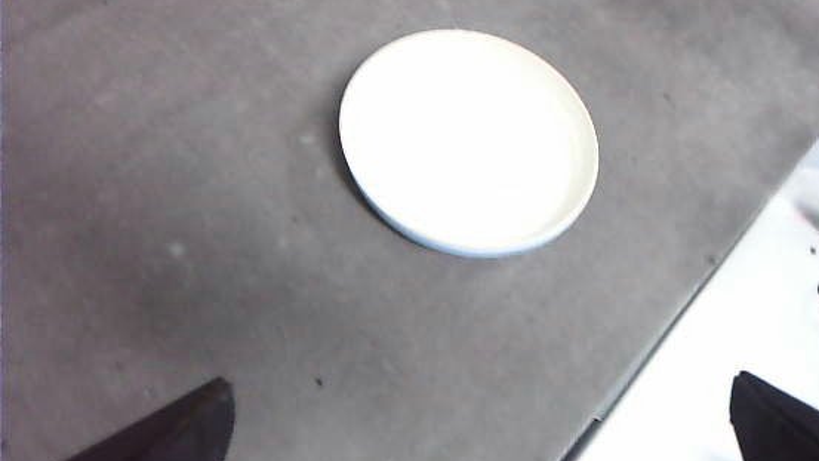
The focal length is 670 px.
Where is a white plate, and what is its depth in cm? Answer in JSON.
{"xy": [471, 150], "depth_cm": 53.9}
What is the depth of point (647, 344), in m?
0.509
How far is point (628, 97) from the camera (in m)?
0.609
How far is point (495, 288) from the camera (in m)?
0.503
